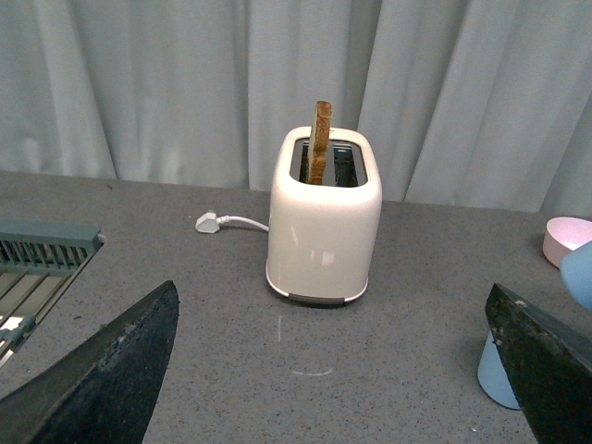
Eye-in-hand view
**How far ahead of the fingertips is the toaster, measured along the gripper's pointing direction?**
10.8 in.

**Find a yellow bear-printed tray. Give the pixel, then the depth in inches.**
Not found.

